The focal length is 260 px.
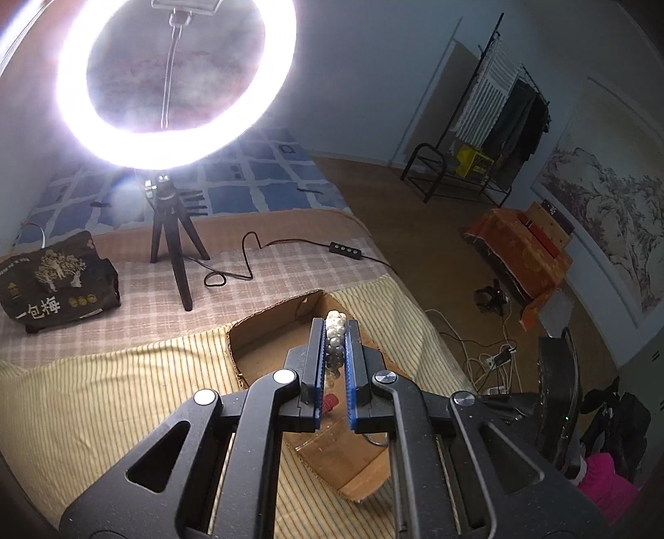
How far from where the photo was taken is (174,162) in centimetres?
23.9

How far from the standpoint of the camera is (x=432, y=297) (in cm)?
107.2

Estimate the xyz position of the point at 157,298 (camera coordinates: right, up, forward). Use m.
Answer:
(-0.283, -0.059, 0.340)

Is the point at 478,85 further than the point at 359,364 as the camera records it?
Yes

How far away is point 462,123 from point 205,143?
74.70 inches

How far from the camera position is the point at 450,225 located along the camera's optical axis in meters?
1.689

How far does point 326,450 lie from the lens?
267mm

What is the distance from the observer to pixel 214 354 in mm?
317

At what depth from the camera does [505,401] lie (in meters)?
0.191

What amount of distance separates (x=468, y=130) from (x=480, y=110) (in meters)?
0.212

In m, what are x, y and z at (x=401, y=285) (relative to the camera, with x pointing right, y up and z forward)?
(0.157, -0.054, 0.563)

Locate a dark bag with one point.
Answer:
(54, 285)

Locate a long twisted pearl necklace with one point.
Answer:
(335, 336)

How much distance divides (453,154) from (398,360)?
207.0 cm

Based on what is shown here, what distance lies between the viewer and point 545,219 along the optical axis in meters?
1.343

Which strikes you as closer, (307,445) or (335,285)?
(307,445)

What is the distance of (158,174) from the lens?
9.99 inches

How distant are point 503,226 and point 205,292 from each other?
5.384 ft

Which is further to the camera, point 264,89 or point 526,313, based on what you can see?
point 526,313
